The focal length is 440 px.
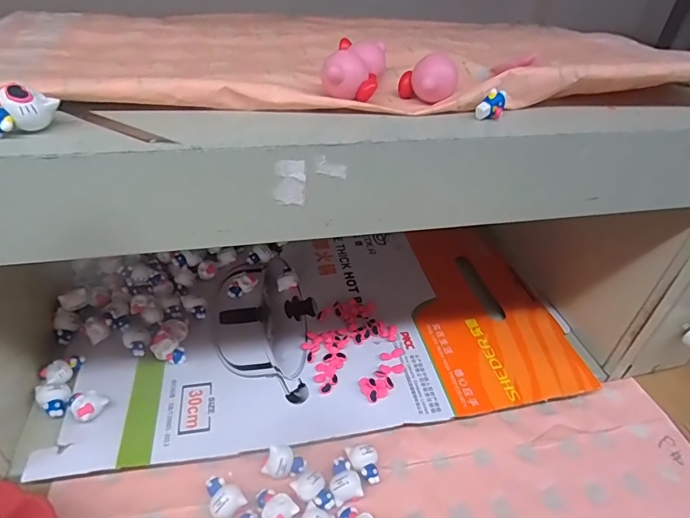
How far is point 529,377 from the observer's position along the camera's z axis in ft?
1.455

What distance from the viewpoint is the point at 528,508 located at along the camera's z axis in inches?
14.41

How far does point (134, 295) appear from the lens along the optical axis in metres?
0.469

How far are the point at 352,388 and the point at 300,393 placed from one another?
0.050 meters

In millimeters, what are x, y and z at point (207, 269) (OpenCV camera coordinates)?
(-163, 13, 521)

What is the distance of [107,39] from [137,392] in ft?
0.987

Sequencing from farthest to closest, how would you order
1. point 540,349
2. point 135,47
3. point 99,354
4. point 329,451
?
point 540,349, point 99,354, point 329,451, point 135,47

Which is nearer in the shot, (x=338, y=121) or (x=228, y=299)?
(x=338, y=121)

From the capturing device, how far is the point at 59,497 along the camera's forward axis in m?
0.340

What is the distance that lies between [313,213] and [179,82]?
10.2cm

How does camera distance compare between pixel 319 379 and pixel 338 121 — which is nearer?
pixel 338 121

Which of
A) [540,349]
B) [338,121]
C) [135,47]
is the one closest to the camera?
[338,121]

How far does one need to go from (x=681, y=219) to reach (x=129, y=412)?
49.7 centimetres

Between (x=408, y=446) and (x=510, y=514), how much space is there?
0.094m

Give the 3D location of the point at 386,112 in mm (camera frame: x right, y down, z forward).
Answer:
(25, -89, 267)

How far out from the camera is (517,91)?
0.929 ft

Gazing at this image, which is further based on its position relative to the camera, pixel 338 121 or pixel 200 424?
pixel 200 424

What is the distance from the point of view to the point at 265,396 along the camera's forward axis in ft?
1.360

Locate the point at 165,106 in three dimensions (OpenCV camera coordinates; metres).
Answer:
(-0.100, -0.085, 0.246)

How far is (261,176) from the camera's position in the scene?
23.0cm

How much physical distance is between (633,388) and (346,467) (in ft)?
1.044

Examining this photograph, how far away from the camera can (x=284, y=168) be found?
0.230 metres

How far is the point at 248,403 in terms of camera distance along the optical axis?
0.407 metres
